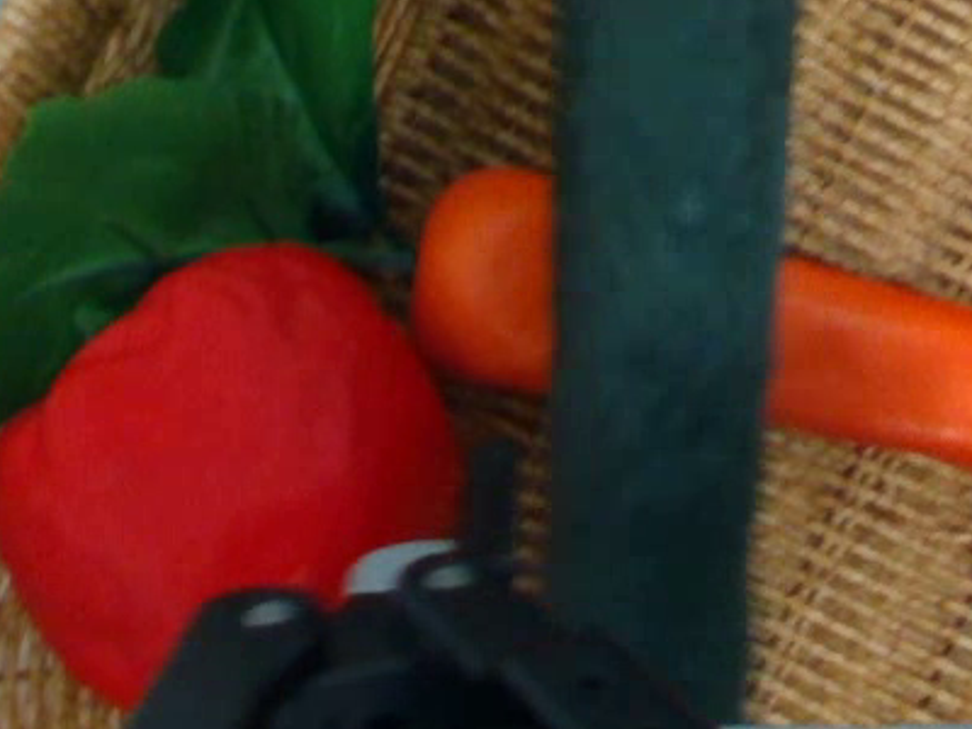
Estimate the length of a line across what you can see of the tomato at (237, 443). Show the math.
True size ≈ 7.4 cm
Opposite edges: (8, 569), (413, 348)
Size in pixels = √((413 - 8)² + (569 - 348)²) = 461 px
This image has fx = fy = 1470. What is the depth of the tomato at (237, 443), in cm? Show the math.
Distance from the camera = focal length × true size / size in pixels = 1470 × 7.4 / 461 = 23.6 cm
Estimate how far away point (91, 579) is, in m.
0.23
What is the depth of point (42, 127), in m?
0.24
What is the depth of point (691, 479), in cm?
21.4
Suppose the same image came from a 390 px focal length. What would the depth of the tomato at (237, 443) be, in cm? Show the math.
Distance from the camera = focal length × true size / size in pixels = 390 × 7.4 / 461 = 6.3 cm
